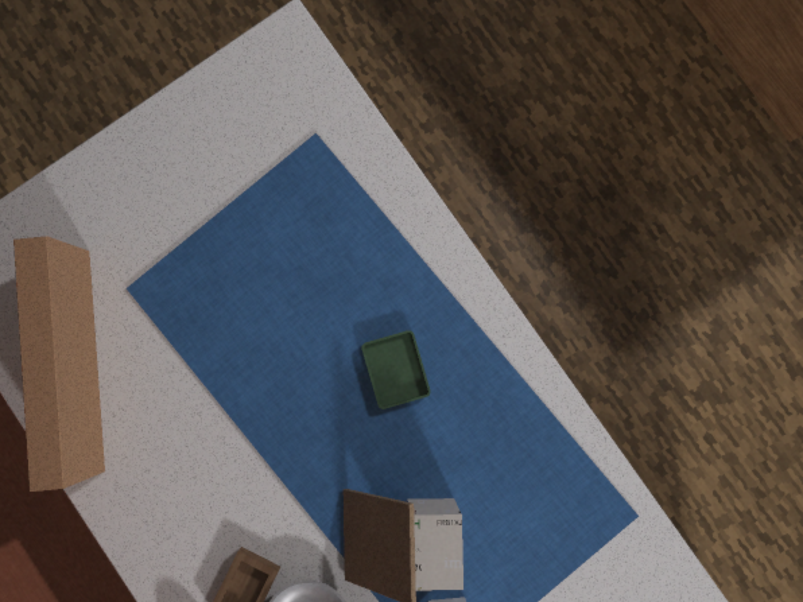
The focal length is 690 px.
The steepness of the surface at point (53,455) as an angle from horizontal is 1 deg.
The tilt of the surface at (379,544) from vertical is 41 deg.
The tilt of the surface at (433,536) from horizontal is 0 deg.
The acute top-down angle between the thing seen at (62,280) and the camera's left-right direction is 84 deg.
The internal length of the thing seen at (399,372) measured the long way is 7.2 centimeters.
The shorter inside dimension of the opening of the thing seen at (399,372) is 5.6 centimeters.
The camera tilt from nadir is 5 deg.
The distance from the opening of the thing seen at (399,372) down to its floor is 0.9 centimeters.
